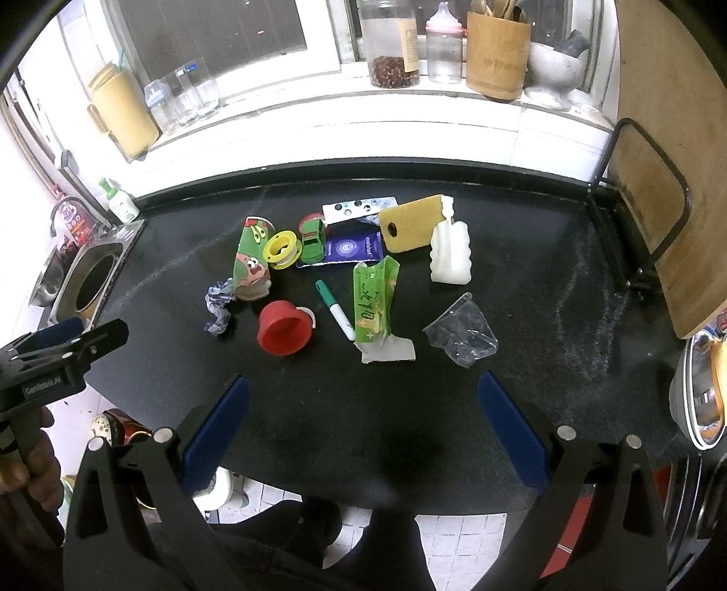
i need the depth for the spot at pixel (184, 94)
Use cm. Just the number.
39.7

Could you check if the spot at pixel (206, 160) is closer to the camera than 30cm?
No.

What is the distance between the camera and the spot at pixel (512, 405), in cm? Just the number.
8.2

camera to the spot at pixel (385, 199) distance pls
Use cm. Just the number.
40.3

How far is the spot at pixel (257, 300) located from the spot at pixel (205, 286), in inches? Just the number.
4.7

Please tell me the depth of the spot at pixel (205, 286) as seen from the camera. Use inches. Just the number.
16.5

